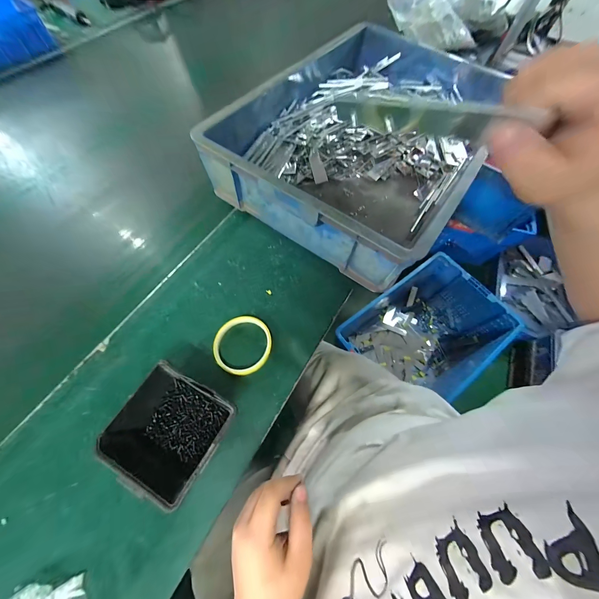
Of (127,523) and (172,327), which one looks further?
(172,327)

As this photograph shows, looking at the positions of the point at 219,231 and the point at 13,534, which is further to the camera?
the point at 219,231

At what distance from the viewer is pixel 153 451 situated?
32.5cm

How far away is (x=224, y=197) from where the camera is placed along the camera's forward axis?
1.670ft

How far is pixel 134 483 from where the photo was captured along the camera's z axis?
271 millimetres

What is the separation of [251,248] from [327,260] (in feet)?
0.474

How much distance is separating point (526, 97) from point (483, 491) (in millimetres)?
269

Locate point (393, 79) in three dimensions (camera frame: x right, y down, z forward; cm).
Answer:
(24.1, -56.6, 65.4)

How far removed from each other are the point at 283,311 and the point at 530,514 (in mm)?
345

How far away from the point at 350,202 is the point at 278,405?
438 millimetres

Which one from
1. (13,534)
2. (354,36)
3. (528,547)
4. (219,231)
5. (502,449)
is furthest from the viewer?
(354,36)

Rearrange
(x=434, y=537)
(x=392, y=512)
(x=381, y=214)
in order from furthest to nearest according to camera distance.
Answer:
(x=381, y=214) → (x=392, y=512) → (x=434, y=537)

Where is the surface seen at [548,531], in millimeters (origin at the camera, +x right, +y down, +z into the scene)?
(149, 139, 152)

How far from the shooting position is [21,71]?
2.438ft

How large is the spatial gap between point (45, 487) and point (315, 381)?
0.429 metres

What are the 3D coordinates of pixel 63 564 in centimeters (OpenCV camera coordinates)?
(-27.1, 30.4, 29.2)

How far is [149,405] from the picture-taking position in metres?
0.339

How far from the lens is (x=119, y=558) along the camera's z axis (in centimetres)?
29.2

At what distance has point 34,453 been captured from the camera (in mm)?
325

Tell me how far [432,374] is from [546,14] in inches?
53.60

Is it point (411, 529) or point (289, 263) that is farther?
point (289, 263)

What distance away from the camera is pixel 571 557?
0.141 meters

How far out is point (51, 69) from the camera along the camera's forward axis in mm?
798
